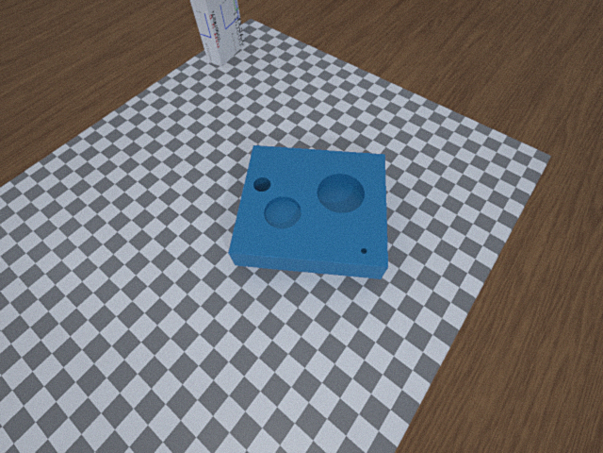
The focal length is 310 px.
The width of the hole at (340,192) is 49 millimetres.
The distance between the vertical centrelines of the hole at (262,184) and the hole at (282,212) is 41 millimetres.
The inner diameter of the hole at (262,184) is 18 millimetres.
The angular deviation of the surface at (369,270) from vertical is 1 degree.
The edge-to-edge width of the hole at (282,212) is 37 millimetres.
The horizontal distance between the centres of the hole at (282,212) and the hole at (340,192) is 64 millimetres.
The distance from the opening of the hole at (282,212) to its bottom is 7 millimetres.
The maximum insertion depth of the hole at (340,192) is 15 millimetres.
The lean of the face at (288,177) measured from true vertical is 90 degrees.
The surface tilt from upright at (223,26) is 0 degrees.
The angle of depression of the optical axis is 62 degrees.
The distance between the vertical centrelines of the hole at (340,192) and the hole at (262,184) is 83 millimetres.
